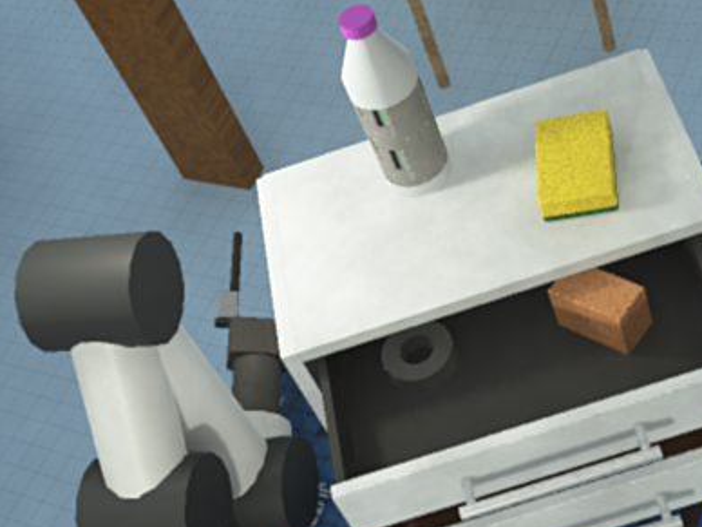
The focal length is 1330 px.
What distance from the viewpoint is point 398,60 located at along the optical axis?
1.124m

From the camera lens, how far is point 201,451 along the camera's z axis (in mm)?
1302

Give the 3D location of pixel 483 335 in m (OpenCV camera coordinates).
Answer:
(0.121, 0.066, 1.202)

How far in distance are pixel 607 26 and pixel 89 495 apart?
1.919m

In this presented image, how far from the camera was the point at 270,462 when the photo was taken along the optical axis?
4.537 feet

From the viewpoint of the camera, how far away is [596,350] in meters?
1.153

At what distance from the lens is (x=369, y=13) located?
109.9 centimetres

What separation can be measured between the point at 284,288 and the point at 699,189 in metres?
0.376

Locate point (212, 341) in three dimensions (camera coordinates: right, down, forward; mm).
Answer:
(-283, 159, 2752)

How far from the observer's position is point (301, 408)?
1553 mm

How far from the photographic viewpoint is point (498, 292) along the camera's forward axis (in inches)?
44.67

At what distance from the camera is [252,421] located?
1431 mm

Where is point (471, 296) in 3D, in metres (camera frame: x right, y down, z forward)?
(0.103, 0.028, 1.133)

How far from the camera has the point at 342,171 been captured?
1277 millimetres
